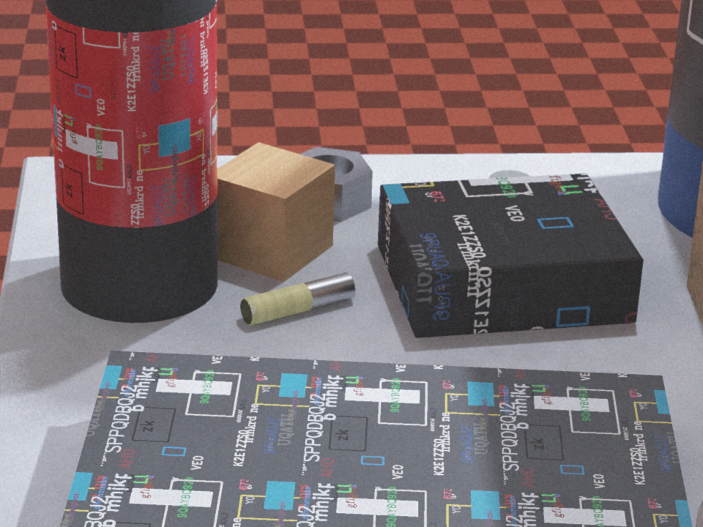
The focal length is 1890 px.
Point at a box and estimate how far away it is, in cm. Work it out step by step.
Position in the image: (507, 255)
Edge pixels: (384, 261), (635, 248)
Span in the image = √((635 - 384)² + (261 - 248)²) = 251 px
Actual span ≈ 9.8 cm
Distance from the camera = focal length × actual span / span in the image = 1890 × 9.8 / 251 = 73.8 cm
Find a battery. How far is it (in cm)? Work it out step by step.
Position in the image: (297, 298)
Edge pixels: (241, 313), (354, 284)
Span in the image = √((354 - 241)² + (313 - 284)²) = 117 px
Actual span ≈ 4.5 cm
Distance from the camera = focal length × actual span / span in the image = 1890 × 4.5 / 117 = 72.7 cm
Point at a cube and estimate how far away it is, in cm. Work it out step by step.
Position in the image: (274, 211)
Edge pixels: (218, 210), (333, 213)
Span in the image = √((333 - 218)² + (213 - 210)²) = 115 px
Actual span ≈ 4.7 cm
Distance from the camera = focal length × actual span / span in the image = 1890 × 4.7 / 115 = 77.2 cm
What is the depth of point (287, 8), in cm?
264.5
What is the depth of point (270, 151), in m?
0.75
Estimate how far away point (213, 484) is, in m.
0.57
